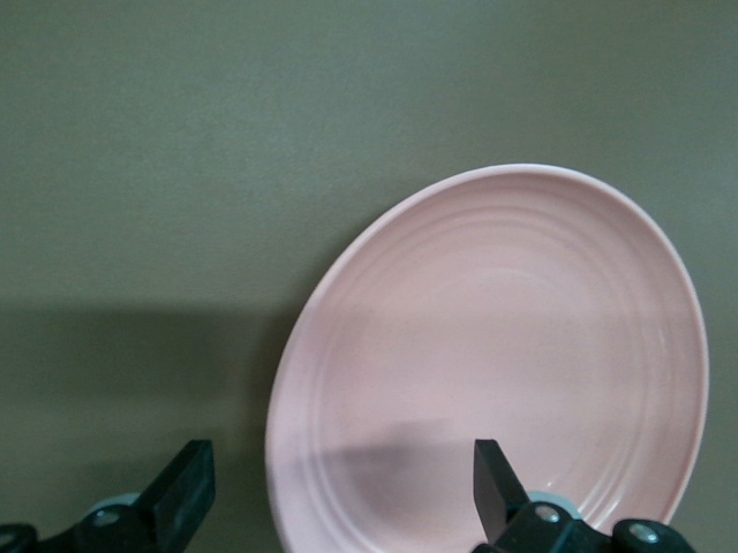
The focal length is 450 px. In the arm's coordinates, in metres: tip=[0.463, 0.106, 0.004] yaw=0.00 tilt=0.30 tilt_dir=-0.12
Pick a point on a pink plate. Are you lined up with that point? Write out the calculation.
Pink plate: at (495, 357)
Spot straight below the gripper: (339, 439)
Error right in the image ≈ 0.070 m
Error up in the image ≈ 0.024 m
Image right, in the arm's axes = (cos(yaw), sin(yaw)) = (cos(0.00), sin(0.00)) = (1.000, 0.000)
Image up, in the arm's axes = (-sin(yaw), cos(yaw)) = (0.000, 1.000)
Move = error right × image right + error up × image up = 0.070 × (1.000, 0.000) + 0.024 × (0.000, 1.000) = (0.070, 0.024) m
Target = tip + move = (0.463, 0.106) + (0.070, 0.024) = (0.533, 0.130) m
Length of the move = √(0.070² + 0.024²) = 0.074 m
Lined up (within 0.02 m)? 0.074 ≥ 0.02, so no
